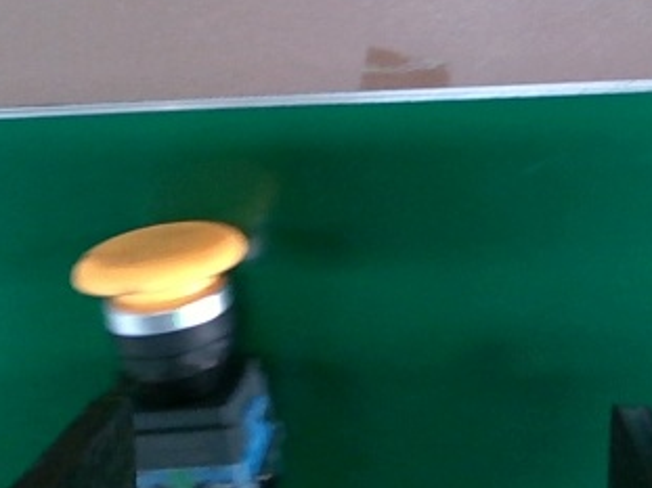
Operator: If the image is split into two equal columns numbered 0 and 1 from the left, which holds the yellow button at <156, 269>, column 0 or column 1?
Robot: column 0
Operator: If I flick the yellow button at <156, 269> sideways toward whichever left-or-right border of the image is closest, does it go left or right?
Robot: left
